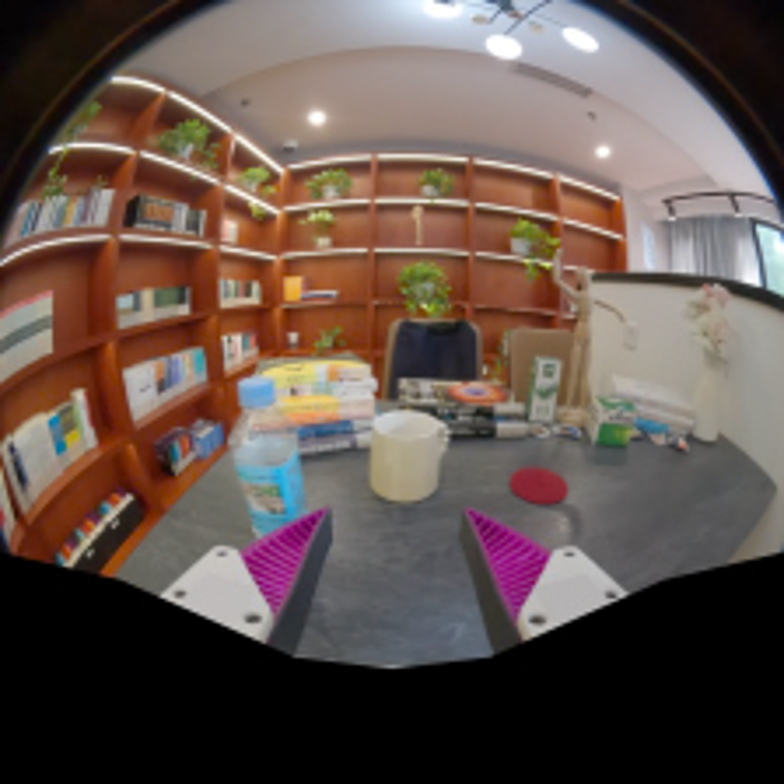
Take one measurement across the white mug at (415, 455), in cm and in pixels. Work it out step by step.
True size ≈ 7.7 cm
Opposite edges: (372, 455), (439, 455)
Size in the image = 439 − 372 = 67 px
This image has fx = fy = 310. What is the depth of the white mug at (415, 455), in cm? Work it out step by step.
Distance from the camera = focal length × true size / size in the image = 310 × 7.7 / 67 = 35.6 cm
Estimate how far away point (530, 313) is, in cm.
250.9
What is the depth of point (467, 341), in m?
1.11
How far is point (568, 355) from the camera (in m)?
1.14
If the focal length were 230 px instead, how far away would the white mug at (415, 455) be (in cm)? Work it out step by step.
Distance from the camera = focal length × true size / size in the image = 230 × 7.7 / 67 = 26.4 cm
